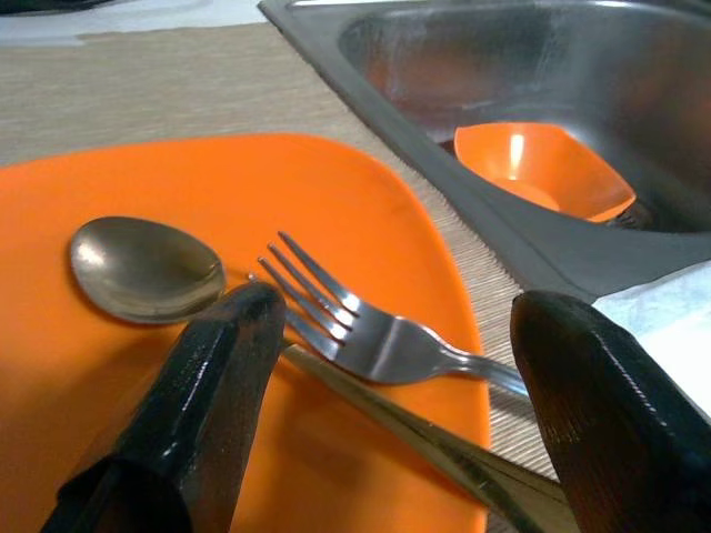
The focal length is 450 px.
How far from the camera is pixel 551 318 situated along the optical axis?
0.085 m

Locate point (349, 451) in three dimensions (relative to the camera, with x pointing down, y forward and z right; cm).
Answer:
(5.0, 12.3, -0.3)

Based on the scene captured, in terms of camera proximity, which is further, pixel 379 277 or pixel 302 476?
pixel 379 277

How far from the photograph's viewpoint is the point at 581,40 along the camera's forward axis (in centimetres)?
57.2

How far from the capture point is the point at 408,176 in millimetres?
239

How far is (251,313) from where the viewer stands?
0.277 ft

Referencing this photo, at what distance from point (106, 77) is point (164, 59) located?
1.79 inches

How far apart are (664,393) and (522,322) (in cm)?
3.4

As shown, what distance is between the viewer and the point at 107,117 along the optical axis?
0.257m

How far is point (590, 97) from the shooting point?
0.619 metres

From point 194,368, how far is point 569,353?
0.061m

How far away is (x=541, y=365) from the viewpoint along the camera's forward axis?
3.44 inches

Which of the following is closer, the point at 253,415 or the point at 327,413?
the point at 253,415

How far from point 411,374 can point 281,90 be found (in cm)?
23.3

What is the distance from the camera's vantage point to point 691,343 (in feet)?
0.553

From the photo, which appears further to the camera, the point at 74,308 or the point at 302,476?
the point at 74,308

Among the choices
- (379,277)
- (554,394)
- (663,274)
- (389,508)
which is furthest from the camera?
(663,274)

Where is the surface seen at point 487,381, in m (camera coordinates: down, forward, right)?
(0.035, 0.143, 0.041)

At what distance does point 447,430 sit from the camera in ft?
0.410

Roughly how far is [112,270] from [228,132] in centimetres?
12.6

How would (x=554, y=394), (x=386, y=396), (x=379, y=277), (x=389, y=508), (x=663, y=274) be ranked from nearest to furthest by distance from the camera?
(x=554, y=394) → (x=389, y=508) → (x=386, y=396) → (x=379, y=277) → (x=663, y=274)

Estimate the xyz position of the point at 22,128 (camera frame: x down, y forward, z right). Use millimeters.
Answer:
(-77, 241, -181)

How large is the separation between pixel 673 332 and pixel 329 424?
0.449ft
